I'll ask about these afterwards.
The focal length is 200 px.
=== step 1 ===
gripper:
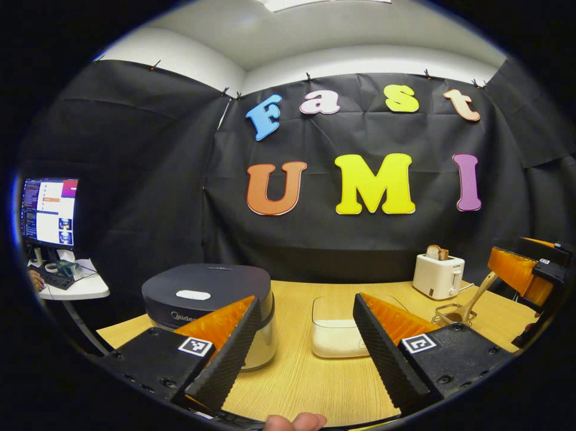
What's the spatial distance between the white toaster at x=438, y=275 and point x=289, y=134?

About 93.6 cm

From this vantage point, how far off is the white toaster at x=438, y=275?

About 42.6 cm

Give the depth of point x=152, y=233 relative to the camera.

About 75.1 cm

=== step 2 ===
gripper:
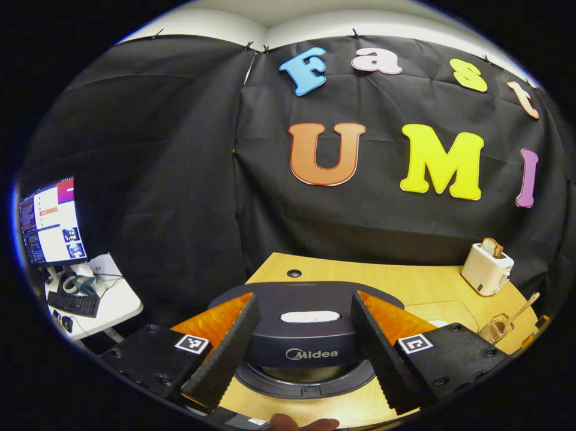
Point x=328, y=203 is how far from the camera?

About 69.5 cm

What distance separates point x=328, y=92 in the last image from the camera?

About 62.0 cm

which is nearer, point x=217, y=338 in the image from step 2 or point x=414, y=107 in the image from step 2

Point x=217, y=338 in the image from step 2

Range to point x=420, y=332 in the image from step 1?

About 6.5 cm

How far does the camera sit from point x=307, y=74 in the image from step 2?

About 62.7 cm

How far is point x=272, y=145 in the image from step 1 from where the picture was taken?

About 91.3 cm

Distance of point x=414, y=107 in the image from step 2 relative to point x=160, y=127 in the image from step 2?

About 96.0 cm

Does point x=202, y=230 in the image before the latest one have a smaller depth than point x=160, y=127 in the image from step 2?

No

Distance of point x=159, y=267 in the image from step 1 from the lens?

About 76.0 cm

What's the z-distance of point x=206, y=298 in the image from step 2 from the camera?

About 83.7 cm

